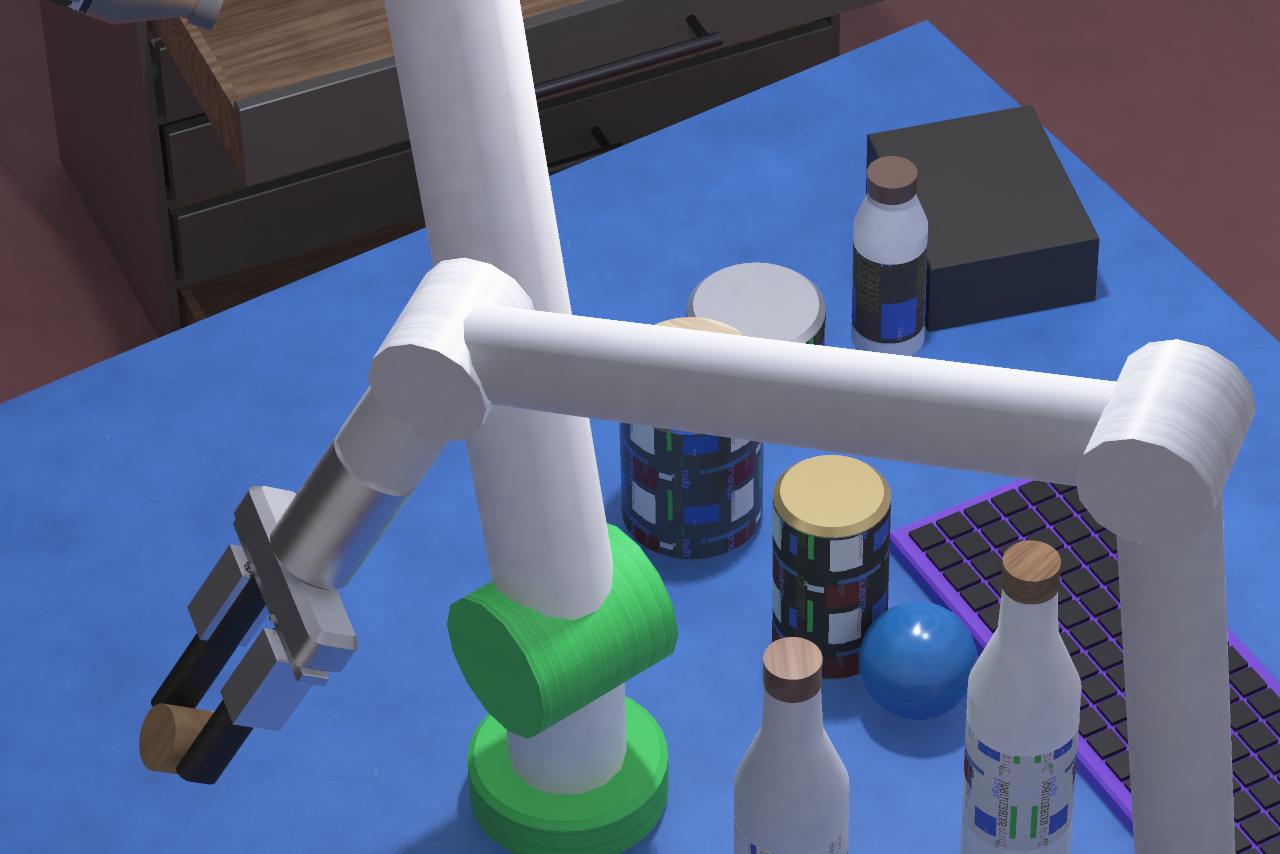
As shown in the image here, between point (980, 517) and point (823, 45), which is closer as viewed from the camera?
point (980, 517)

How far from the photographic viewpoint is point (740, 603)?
2734mm

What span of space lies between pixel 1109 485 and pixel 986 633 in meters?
0.802

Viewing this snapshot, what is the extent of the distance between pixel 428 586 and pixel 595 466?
30.0 centimetres

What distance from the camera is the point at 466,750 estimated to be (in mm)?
2653

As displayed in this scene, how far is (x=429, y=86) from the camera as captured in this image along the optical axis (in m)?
2.307

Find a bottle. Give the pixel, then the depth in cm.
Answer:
(1022, 719), 246.9 cm

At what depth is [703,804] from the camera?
2.620 metres

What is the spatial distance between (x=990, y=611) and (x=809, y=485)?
0.487 ft

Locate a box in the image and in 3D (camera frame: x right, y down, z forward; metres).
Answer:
(995, 217), at (0.219, -0.129, 2.899)

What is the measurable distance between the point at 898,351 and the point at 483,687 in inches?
17.96

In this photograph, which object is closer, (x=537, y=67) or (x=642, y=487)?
(x=642, y=487)

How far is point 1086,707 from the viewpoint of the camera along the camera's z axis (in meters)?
2.649

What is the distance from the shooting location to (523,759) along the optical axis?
2.575 m

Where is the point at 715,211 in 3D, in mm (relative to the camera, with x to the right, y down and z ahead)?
(48, -137, 2988)

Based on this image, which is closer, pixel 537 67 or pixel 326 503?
pixel 326 503

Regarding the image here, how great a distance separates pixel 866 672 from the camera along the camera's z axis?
103.86 inches

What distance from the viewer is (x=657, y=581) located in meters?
2.519

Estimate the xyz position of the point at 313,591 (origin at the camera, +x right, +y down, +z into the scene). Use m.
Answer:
(-0.153, 0.077, 2.208)
